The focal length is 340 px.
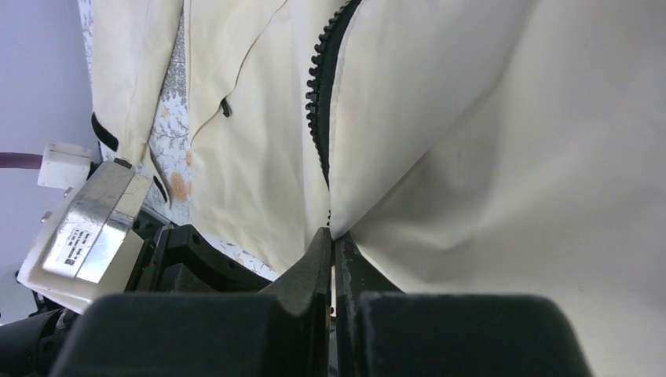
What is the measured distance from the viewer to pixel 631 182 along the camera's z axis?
0.501 ft

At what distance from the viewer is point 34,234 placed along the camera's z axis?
0.621 metres

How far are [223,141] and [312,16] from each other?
0.158 meters

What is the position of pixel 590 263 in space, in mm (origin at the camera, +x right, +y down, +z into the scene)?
(129, 36, 170)

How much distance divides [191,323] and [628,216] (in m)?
0.195

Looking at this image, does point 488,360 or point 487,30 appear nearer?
point 488,360

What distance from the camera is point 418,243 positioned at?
22.0 cm

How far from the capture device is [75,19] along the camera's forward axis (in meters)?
0.582

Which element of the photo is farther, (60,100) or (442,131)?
(60,100)

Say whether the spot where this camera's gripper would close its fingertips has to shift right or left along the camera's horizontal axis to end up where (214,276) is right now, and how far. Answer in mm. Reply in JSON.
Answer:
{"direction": "left", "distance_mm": 72}

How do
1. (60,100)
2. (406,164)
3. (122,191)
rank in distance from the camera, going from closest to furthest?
(122,191) → (406,164) → (60,100)

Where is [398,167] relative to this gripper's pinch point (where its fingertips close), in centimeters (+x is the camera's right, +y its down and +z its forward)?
(3.2, -3.1, 2.0)

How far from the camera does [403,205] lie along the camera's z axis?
0.217 metres

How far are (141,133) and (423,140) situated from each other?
15.44 inches

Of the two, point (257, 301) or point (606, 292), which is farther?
point (606, 292)

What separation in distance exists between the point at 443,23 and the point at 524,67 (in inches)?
1.81

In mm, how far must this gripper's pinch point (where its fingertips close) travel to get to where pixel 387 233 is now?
85

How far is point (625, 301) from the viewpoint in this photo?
0.165 meters

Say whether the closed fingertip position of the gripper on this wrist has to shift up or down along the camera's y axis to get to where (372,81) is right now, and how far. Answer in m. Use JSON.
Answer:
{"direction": "up", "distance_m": 0.068}

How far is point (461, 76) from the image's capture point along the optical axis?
0.558 ft

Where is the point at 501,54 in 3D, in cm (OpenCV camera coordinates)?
(8.1, -6.8, 16.6)

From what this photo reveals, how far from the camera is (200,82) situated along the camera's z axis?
12.76 inches

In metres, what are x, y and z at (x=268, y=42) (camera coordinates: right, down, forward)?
(-0.053, -0.116, 0.261)

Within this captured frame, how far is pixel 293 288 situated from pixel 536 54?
0.522 feet

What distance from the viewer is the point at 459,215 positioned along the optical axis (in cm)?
20.2

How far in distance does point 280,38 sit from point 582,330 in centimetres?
26.5

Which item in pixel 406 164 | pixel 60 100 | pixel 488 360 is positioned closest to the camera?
pixel 488 360
